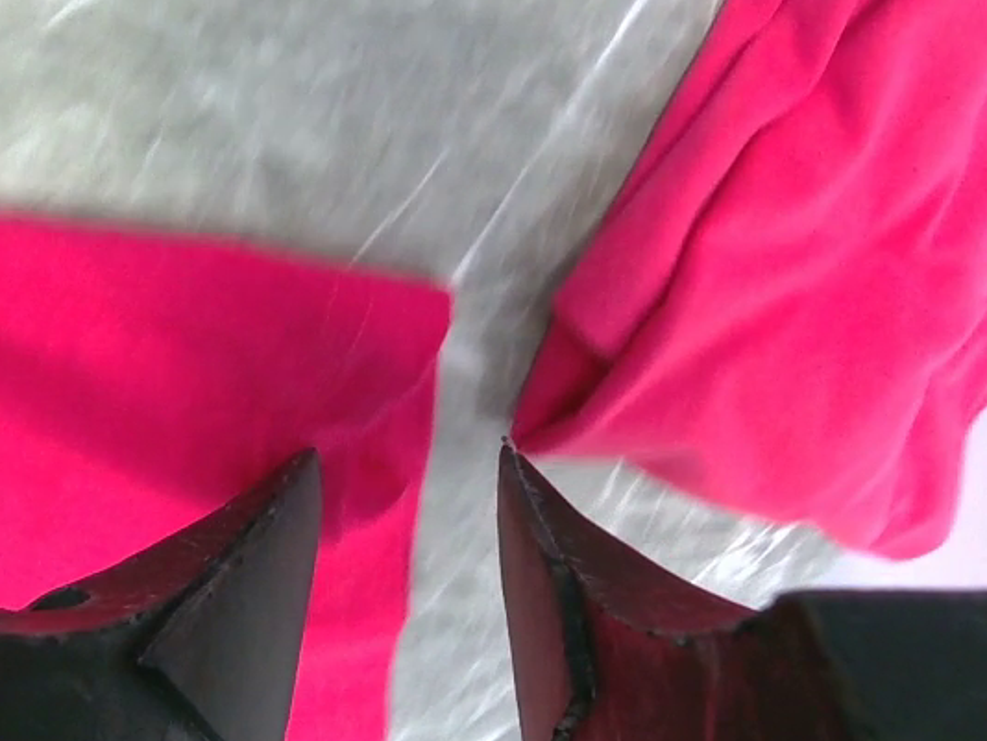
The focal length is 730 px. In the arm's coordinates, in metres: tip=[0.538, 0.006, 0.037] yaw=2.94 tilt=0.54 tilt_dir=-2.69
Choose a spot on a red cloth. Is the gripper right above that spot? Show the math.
Red cloth: pixel (780, 333)
Where the gripper would land: (379, 429)
Offset right in the image: about 0.098 m
Offset up in the image: about 0.009 m
Image right, in the arm's axes = (cos(yaw), sin(yaw)) = (cos(2.94), sin(2.94)) = (-0.980, 0.200)
Image up, in the arm's axes = (-sin(yaw), cos(yaw)) = (-0.200, -0.980)
Move = offset right * image right + offset up * image up = 0.098 * (-0.980, 0.200) + 0.009 * (-0.200, -0.980) = (-0.098, 0.011) m
Target = tip + move = (0.538, 0.006) + (-0.098, 0.011) = (0.440, 0.017) m
Length of the move = sqrt((-0.098)^2 + 0.011^2) = 0.099 m
Lined up (within 0.02 m)? 0.099 >= 0.02, so no
